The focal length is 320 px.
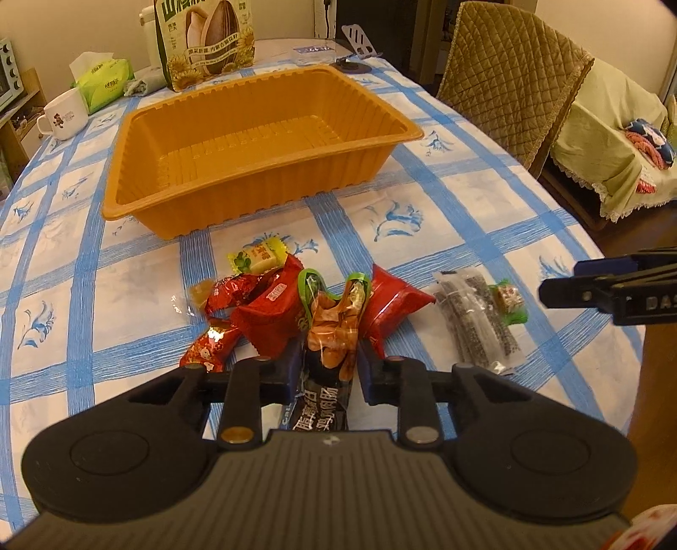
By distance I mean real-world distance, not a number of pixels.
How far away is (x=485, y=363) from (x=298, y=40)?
0.90 meters

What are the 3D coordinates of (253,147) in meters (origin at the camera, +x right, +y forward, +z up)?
(-0.090, 0.346, 0.143)

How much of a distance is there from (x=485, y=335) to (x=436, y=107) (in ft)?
1.30

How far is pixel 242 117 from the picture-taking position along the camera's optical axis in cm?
35.9

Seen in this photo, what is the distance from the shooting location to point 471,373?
0.278ft

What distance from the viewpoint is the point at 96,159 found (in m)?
0.35

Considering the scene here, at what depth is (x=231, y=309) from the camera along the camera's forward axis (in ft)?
0.64

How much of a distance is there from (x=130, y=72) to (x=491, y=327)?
805 mm

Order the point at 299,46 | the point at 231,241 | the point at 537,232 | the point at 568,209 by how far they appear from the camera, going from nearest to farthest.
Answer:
1. the point at 231,241
2. the point at 537,232
3. the point at 299,46
4. the point at 568,209

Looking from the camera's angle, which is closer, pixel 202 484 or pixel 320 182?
pixel 202 484

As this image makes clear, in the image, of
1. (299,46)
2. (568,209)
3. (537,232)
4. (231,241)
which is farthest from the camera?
(568,209)

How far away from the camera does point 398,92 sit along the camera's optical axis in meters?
0.46

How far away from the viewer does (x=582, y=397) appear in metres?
0.17

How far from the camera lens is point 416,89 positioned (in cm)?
48.3

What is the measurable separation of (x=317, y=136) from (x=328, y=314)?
27.6 cm

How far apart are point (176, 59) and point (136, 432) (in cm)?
61.3

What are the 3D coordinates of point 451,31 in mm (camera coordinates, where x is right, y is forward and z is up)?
(1213, 2333, 2365)

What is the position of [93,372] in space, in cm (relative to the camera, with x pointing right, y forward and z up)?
(-18.0, 18.0, -8.0)

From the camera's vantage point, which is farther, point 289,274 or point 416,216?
point 416,216

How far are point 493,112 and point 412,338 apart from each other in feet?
2.71

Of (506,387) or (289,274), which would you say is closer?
(506,387)

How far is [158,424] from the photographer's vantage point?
2.26 inches

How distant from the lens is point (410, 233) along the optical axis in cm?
26.9
